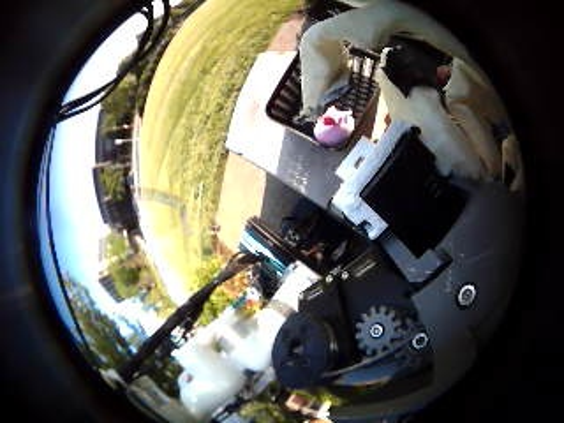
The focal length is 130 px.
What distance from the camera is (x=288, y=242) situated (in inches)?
18.89

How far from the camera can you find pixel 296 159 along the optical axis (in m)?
0.53

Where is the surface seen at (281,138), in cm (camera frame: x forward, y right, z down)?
(53.6, 0.0, -30.2)

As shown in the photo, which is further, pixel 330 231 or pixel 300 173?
pixel 330 231

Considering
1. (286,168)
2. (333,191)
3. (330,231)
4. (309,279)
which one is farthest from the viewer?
(330,231)

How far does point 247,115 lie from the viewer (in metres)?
0.58

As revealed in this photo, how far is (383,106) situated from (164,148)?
14.297 feet

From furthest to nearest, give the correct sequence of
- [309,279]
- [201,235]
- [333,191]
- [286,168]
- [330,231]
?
[201,235] → [330,231] → [286,168] → [333,191] → [309,279]

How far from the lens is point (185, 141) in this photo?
195.1cm

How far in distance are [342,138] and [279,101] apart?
0.27 m

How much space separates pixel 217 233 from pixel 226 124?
161.0 centimetres

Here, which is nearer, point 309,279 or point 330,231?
point 309,279

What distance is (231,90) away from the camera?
3.878ft

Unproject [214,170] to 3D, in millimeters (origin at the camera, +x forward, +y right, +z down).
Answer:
(1640, -896, -513)

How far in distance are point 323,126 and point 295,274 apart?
47.5 cm

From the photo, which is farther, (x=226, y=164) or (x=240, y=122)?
(x=226, y=164)

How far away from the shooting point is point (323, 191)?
51.5 cm

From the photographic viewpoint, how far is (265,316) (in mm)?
303

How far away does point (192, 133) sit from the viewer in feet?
5.80

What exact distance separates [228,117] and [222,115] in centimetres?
12.3

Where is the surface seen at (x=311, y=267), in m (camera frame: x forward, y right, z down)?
(0.425, 0.101, 0.199)

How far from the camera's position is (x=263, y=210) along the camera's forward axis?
1401 mm

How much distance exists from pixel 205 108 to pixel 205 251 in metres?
2.60
